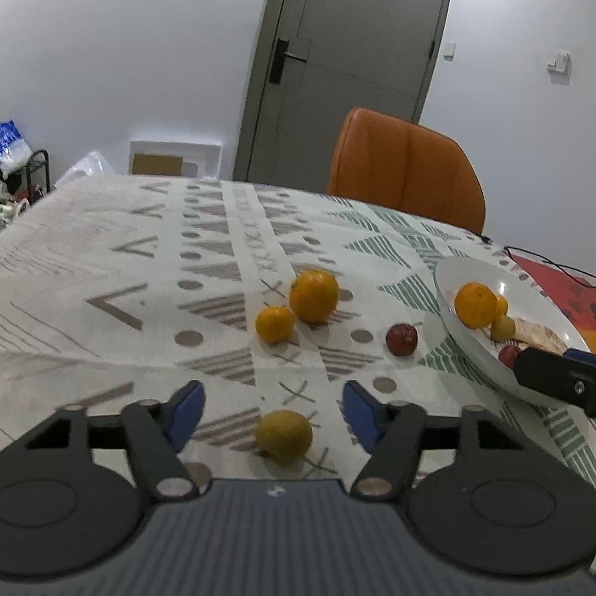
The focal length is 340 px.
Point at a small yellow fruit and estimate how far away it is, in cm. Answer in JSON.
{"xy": [274, 321], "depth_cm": 22.0}
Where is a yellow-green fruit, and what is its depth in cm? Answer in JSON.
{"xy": [284, 433], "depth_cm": 15.2}
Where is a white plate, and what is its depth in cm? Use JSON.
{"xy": [455, 272], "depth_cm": 31.0}
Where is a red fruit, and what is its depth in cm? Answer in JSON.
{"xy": [401, 338], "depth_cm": 23.5}
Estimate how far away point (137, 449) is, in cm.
7.1
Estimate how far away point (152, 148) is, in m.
1.438
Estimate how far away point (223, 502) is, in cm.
5.5
